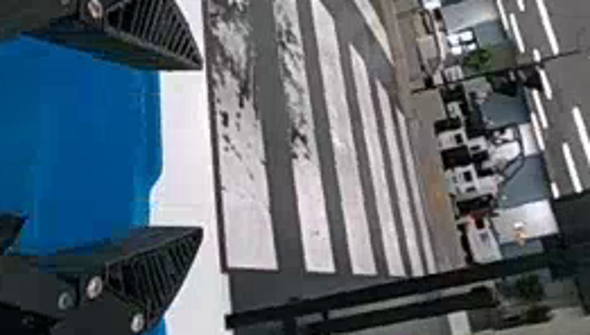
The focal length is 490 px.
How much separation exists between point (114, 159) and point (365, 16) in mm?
5838

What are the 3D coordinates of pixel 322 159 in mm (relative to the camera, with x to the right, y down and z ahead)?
(183, -53, 3161)

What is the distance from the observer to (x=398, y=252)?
14.685 ft

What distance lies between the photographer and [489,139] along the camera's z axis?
9503 mm

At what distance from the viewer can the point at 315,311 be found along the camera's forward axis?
61.11 inches

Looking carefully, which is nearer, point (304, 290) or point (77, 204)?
point (77, 204)

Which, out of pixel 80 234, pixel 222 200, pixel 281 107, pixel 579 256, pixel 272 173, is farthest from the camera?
pixel 281 107

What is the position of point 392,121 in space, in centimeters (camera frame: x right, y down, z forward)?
(115.5, -54.8, 568.4)

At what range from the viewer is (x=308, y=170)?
9.601 ft

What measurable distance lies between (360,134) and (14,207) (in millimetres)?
3961

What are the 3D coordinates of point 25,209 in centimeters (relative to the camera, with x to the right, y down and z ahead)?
(-16.0, 2.5, 32.0)

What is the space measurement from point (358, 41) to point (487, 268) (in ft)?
13.268

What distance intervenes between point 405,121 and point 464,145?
9.846 ft

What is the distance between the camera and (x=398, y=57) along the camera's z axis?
6853 mm

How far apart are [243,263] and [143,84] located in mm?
1749

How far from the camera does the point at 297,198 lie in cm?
267.0

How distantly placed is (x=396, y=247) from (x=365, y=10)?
304.4cm

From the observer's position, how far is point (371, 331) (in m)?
3.237

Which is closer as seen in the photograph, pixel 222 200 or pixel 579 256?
pixel 579 256

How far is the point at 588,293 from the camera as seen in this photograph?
51.18 inches

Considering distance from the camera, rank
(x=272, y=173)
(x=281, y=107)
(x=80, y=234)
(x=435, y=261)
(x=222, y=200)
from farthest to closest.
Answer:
(x=435, y=261) > (x=281, y=107) > (x=272, y=173) > (x=222, y=200) > (x=80, y=234)

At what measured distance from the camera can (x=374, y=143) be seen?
15.058 ft
